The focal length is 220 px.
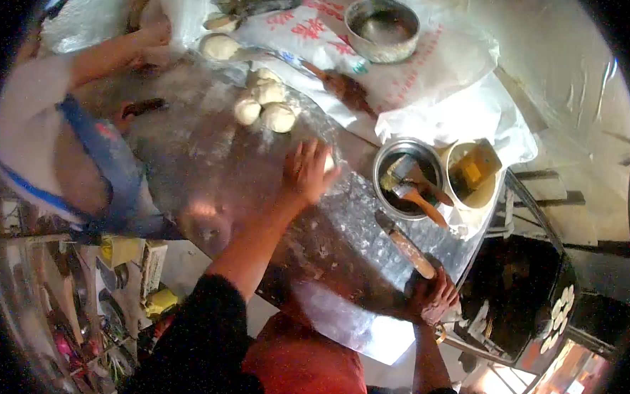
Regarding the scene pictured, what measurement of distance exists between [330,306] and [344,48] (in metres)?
0.59

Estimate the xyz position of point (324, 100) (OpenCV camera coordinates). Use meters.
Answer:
(0.022, -0.225, 0.472)

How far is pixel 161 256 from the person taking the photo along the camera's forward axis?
1.07 m

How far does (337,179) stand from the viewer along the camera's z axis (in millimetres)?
479

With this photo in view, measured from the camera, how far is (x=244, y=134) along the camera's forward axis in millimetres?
499

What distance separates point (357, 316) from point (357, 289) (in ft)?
0.24

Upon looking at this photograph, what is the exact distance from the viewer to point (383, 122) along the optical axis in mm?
393

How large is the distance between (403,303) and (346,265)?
6.95 inches

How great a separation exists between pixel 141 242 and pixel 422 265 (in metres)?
1.32

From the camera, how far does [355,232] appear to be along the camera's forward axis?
1.559 feet

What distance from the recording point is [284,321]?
1.520 feet

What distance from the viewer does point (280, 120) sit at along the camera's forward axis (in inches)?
18.06

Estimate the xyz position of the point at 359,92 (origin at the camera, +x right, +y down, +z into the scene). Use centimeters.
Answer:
(10.1, -23.4, 44.4)

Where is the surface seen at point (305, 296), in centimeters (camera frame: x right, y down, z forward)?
(-2.2, 23.0, 46.6)

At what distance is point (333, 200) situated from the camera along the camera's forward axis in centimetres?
47.8

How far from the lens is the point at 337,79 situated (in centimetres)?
44.0
